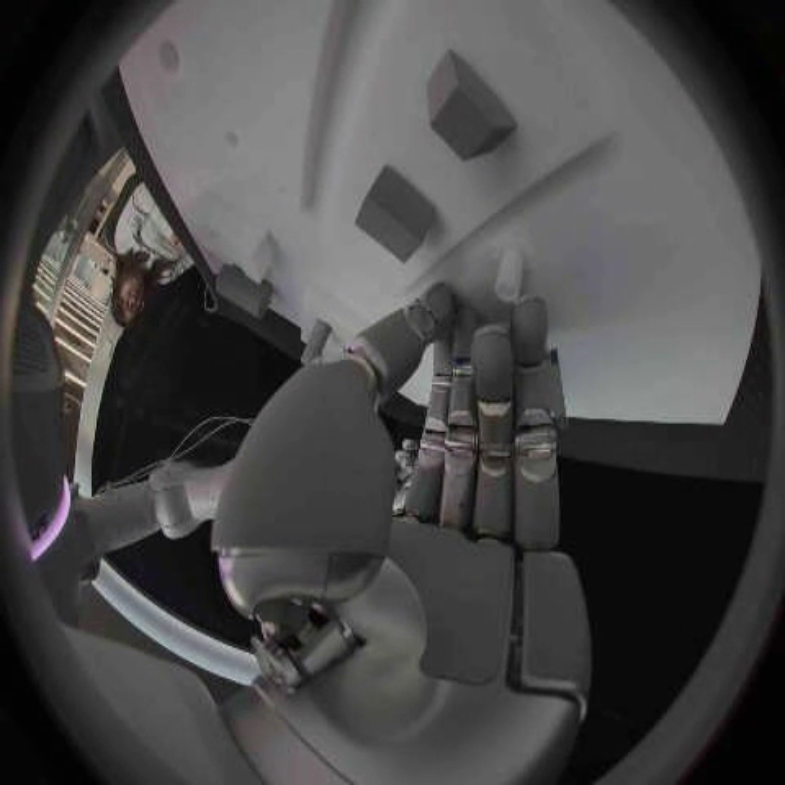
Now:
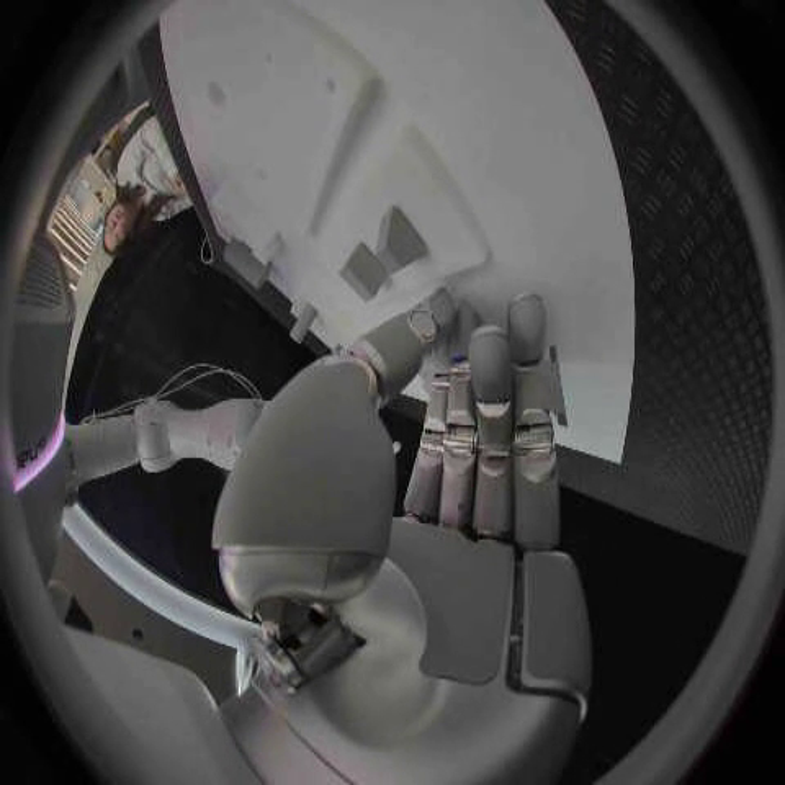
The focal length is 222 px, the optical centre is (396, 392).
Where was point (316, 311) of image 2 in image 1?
[328, 326]
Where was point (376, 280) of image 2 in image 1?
[412, 223]
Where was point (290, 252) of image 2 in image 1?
[286, 257]
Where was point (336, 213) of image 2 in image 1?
[335, 156]
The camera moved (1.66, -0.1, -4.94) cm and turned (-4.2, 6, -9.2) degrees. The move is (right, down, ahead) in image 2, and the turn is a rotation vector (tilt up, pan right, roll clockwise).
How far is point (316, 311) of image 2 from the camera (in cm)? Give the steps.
Match in image 1: (328, 326)
Lens distortion: too large to triangulate
Estimated depth ~ 23.2 cm
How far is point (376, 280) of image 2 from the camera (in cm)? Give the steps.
Match in image 1: (412, 223)
Lens distortion: too large to triangulate
Estimated depth ~ 11.3 cm
